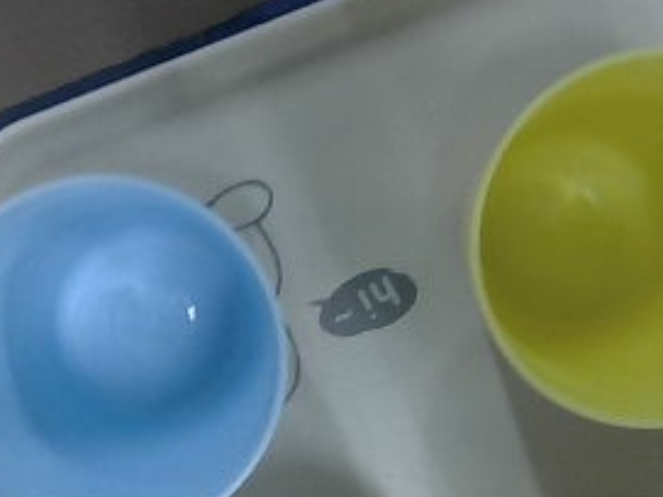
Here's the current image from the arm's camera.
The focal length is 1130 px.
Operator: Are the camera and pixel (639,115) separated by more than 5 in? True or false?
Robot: True.
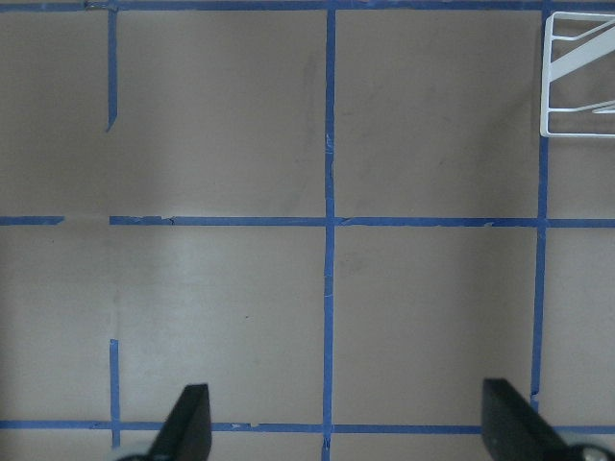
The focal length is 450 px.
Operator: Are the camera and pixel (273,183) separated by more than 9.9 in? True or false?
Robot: True.
